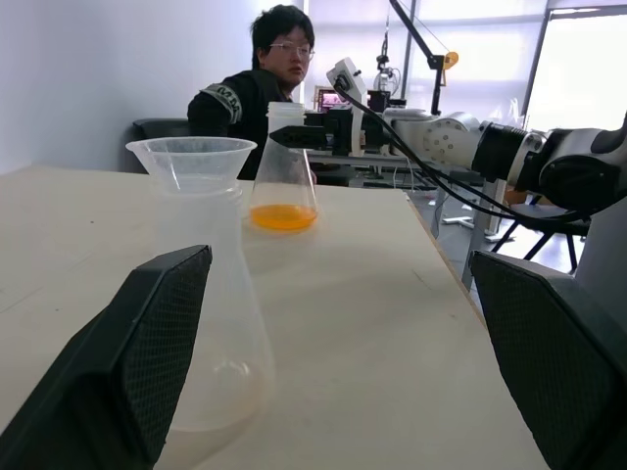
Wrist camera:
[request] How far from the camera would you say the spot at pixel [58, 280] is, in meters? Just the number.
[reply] 0.334
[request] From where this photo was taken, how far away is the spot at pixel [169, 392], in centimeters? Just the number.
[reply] 7.2
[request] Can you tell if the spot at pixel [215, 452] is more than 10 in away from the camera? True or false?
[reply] false
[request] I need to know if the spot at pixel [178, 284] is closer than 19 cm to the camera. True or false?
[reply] true
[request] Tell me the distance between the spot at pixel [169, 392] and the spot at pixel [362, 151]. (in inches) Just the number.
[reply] 14.6
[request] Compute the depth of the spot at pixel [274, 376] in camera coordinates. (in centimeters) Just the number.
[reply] 23.2
